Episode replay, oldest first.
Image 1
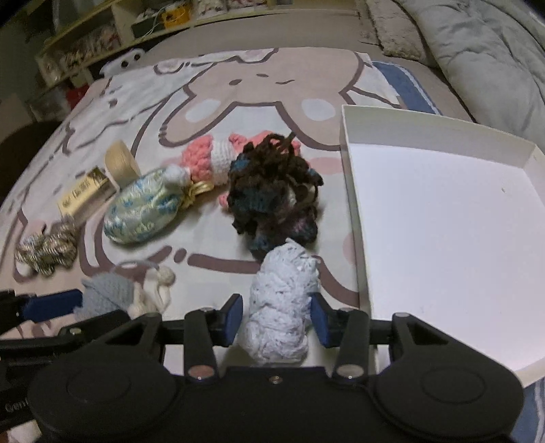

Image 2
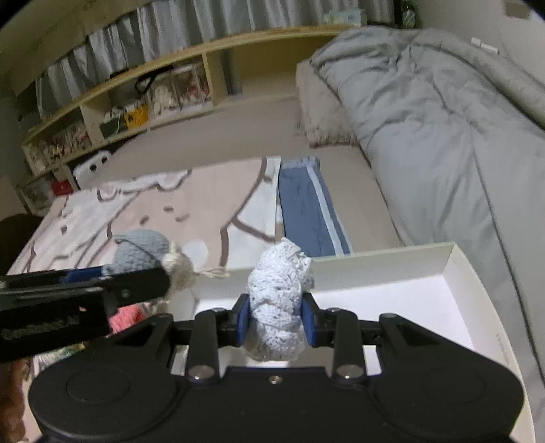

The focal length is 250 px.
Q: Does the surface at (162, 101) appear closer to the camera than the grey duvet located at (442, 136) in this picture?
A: No.
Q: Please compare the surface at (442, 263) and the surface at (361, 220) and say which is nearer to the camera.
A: surface at (442, 263)
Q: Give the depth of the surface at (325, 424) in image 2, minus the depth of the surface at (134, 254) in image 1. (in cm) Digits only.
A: -17.1
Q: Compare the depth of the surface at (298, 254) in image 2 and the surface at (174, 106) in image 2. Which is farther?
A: surface at (174, 106) in image 2
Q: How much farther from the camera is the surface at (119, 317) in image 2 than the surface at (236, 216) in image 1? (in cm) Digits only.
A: 5.5
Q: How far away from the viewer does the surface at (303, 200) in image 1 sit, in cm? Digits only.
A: 18.4
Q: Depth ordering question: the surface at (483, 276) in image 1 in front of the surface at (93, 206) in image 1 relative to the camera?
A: Yes.
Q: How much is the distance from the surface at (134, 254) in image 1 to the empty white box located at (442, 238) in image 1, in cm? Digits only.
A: 28.6
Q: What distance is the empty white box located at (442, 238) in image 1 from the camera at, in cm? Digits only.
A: 19.6
